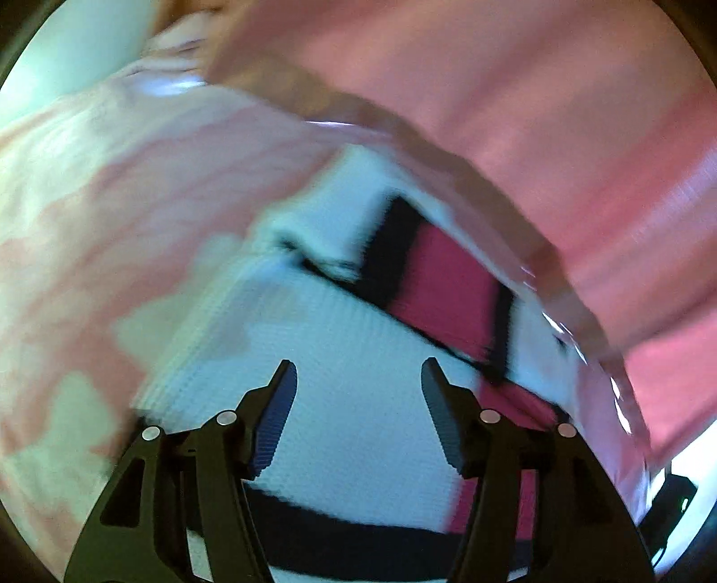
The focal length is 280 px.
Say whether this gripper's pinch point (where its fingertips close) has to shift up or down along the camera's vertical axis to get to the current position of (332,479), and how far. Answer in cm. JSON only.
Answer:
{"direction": "down", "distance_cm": 7.5}

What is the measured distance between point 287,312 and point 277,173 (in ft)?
0.476

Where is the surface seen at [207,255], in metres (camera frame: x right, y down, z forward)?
(-0.104, -0.026, 0.165)

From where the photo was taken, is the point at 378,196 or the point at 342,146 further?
the point at 342,146

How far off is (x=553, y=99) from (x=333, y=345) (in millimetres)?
396

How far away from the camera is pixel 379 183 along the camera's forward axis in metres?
0.300

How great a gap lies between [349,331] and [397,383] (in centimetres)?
5.2

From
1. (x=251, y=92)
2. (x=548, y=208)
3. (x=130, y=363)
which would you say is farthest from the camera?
(x=548, y=208)

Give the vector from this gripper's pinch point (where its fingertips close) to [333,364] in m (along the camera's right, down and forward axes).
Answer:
(-0.017, 0.012, 0.043)

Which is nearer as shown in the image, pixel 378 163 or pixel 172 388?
pixel 172 388

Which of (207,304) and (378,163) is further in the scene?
(378,163)

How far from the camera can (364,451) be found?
0.504 feet

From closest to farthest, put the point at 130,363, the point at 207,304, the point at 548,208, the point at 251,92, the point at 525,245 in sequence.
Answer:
the point at 130,363 → the point at 207,304 → the point at 251,92 → the point at 548,208 → the point at 525,245

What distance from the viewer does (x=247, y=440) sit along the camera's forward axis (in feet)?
0.217

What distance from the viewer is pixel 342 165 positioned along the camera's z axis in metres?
0.293

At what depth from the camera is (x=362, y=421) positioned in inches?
6.44

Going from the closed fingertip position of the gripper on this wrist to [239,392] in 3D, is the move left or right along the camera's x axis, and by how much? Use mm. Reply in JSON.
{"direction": "left", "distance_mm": 68}

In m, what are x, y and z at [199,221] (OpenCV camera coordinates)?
(-0.118, -0.052, 0.172)

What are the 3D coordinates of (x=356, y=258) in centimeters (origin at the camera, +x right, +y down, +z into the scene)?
(-0.3, -2.6, 21.0)

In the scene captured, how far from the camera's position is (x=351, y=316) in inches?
7.85

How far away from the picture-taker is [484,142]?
0.311 metres

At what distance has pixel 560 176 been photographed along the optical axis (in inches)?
11.76

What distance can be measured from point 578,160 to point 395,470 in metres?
0.440

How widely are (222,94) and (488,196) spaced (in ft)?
1.347

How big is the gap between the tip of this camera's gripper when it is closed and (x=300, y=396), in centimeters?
5.0

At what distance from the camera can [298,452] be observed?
0.135m

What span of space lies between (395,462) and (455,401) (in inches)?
4.29
